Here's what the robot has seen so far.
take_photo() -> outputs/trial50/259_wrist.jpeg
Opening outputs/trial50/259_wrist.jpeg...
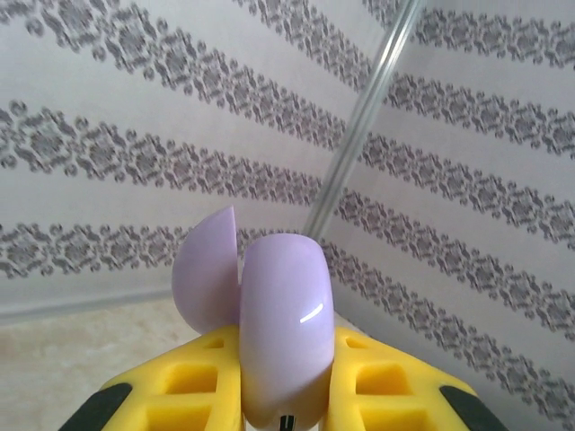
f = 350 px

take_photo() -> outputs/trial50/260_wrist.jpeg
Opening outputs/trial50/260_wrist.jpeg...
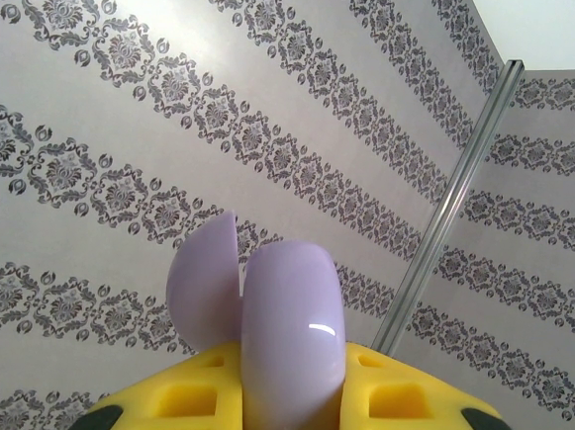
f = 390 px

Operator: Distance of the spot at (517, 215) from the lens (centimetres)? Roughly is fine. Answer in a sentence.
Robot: The spot at (517, 215) sits 76cm from the camera.
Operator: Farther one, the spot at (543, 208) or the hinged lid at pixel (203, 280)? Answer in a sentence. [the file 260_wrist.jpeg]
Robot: Depth comparison of the spot at (543, 208) and the hinged lid at pixel (203, 280): the farther is the spot at (543, 208).
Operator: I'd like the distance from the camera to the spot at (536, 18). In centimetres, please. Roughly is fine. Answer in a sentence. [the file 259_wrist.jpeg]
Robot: Looking through the camera, the spot at (536, 18) is about 61cm away.
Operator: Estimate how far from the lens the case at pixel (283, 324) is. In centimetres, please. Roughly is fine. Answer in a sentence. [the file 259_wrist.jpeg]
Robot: Judging by eye, the case at pixel (283, 324) is 7cm from the camera.
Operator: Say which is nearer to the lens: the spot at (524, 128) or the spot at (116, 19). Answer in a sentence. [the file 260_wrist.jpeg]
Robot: Of the spot at (524, 128) and the spot at (116, 19), the camera is closer to the spot at (116, 19).
